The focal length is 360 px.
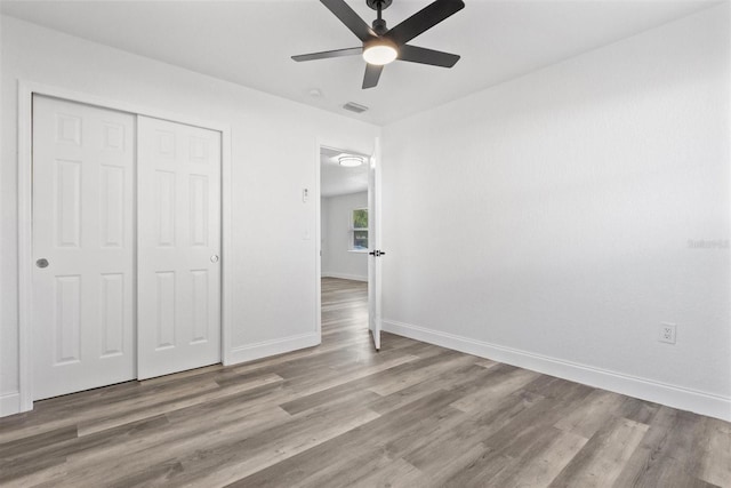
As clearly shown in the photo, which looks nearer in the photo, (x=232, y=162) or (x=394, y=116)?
(x=232, y=162)

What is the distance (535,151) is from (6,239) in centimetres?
383

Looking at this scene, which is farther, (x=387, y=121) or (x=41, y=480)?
(x=387, y=121)

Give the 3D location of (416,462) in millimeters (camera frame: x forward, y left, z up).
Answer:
(1749, -249, -1069)

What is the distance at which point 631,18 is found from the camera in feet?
7.48

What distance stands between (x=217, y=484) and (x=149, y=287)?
5.77 feet

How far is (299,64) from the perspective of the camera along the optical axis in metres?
2.84

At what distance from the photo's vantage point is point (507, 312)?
10.4ft

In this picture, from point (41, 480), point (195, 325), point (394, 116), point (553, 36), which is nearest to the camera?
point (41, 480)

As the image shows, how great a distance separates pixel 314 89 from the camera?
3281 millimetres

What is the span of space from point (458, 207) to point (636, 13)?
1.88 meters

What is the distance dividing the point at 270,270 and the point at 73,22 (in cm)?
224

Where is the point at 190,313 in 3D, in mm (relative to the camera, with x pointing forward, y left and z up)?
(3006, 1476, -587)

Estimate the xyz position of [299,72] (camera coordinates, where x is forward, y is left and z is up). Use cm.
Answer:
(297, 55, 143)

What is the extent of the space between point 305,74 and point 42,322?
104 inches

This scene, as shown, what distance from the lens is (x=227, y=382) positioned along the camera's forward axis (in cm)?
275

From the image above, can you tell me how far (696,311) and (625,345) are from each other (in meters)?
0.47

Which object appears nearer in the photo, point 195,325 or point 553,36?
point 553,36

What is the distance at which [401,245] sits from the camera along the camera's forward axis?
4168mm

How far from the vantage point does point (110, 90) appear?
2.61 meters

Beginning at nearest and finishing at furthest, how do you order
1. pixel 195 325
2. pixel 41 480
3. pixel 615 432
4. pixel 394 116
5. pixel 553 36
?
pixel 41 480, pixel 615 432, pixel 553 36, pixel 195 325, pixel 394 116

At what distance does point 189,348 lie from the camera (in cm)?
300

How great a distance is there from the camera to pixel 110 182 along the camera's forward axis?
2.64 m
